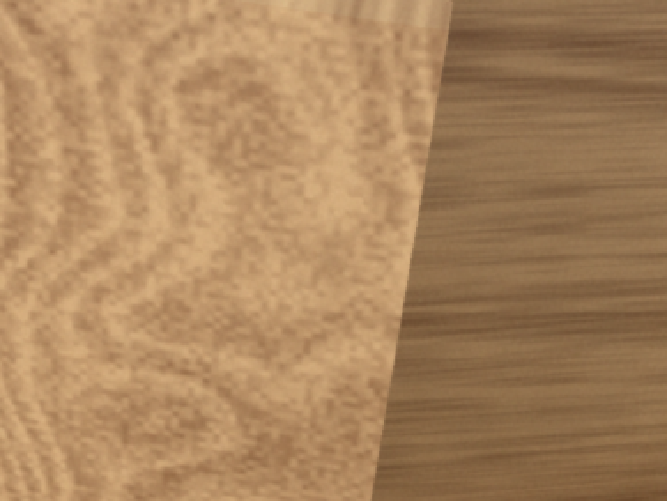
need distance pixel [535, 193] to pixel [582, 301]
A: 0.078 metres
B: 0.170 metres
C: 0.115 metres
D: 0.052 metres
A
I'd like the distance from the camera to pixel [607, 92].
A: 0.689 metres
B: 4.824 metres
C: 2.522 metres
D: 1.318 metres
A
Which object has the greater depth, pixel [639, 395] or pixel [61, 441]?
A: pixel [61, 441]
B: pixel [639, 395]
B
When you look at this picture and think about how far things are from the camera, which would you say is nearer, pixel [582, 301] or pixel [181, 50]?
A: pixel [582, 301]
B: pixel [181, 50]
B
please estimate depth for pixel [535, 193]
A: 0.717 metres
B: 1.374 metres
A
